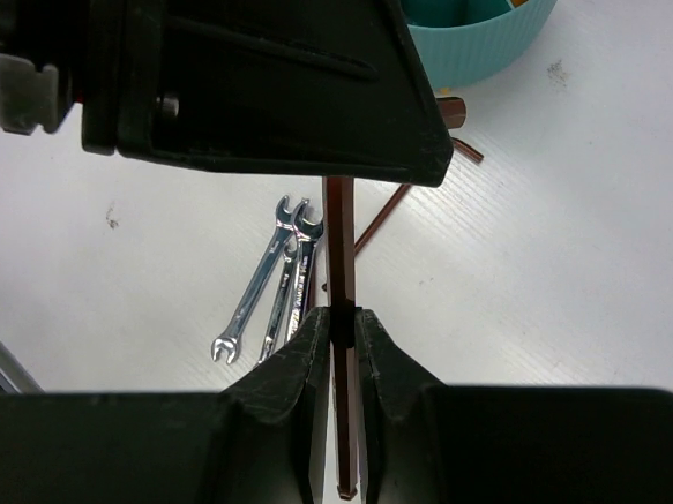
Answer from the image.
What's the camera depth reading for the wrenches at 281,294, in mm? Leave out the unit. 334
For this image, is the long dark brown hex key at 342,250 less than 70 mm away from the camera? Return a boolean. False
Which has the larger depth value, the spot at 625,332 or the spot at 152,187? spot at 152,187
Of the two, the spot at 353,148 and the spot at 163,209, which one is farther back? spot at 163,209
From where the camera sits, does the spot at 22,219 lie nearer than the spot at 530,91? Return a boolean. False
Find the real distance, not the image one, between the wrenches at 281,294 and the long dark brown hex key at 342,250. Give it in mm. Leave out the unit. 207
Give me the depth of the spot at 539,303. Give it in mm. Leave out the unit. 304
